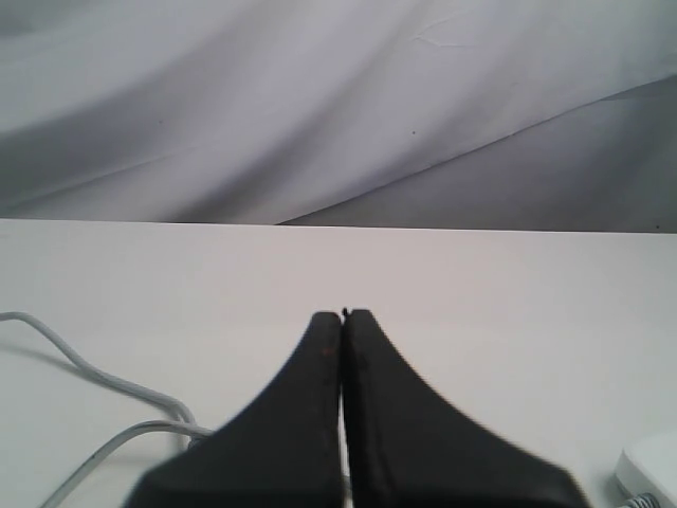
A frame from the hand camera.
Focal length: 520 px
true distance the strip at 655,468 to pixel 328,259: 38.4 centimetres
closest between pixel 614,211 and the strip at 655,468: the strip at 655,468
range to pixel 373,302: 54.1 centimetres
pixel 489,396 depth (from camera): 41.6 centimetres
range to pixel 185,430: 37.2 centimetres
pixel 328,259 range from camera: 62.6 centimetres
